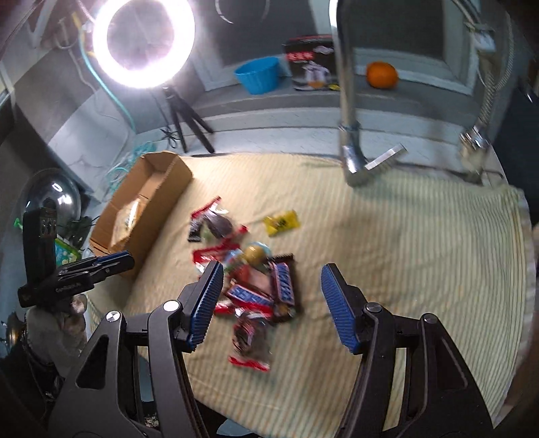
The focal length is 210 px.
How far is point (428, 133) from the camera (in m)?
0.336
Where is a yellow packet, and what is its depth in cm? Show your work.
Position in the image: (285, 221)
Opposite edges: (265, 227), (297, 217)
Apparent span = √((297 − 265)² + (227 − 217)²) = 34 px
Real span ≈ 4.7 cm
Depth = focal length × real span ÷ apparent span = 210 × 4.7 ÷ 34 = 29.0 cm
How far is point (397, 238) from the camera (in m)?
0.239
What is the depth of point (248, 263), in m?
0.267
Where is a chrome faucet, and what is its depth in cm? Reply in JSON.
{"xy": [358, 167], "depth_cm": 26.5}
